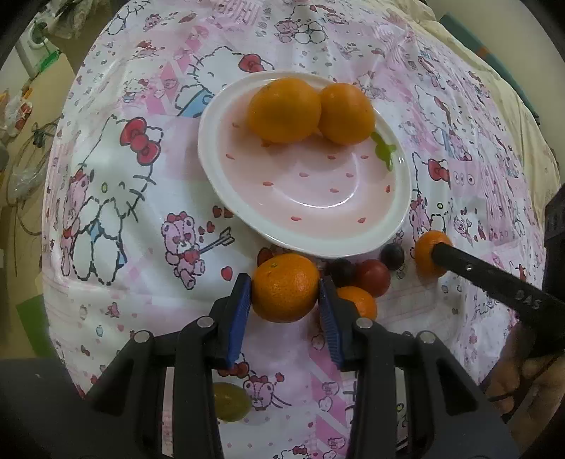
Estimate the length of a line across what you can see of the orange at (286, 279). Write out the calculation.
Physical span ≈ 4.0 cm
Edge pixels: (286, 252), (286, 322)
Apparent span = 322 - 252 = 70 px
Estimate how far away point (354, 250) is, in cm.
14.9
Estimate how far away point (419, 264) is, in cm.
16.6
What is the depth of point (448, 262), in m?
0.137
